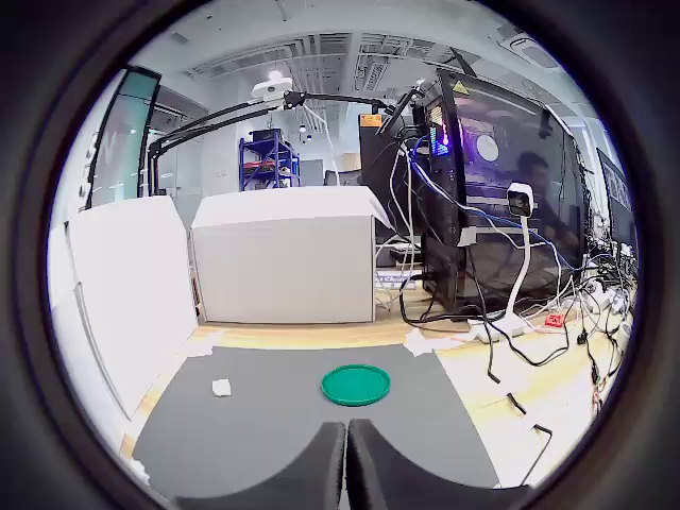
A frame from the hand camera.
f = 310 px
is point (165, 360) further away than 230mm from cam
(yes/no)
yes
Give the depth of point (509, 441) relative to the camera. Use mm. Tell me briefly.
Approximately 187mm.
Which one is less deep in the scene, point (546, 344) or point (213, 147)? Tell me briefly.
That would be point (546, 344).
Along the viewing direction, how far away is point (514, 304)? Use mm. Tell me briefly.
Looks like 513mm.
Tell me how far into the scene point (512, 285) sits, measured from the camera. Use mm. Tell me briefly.
510mm.
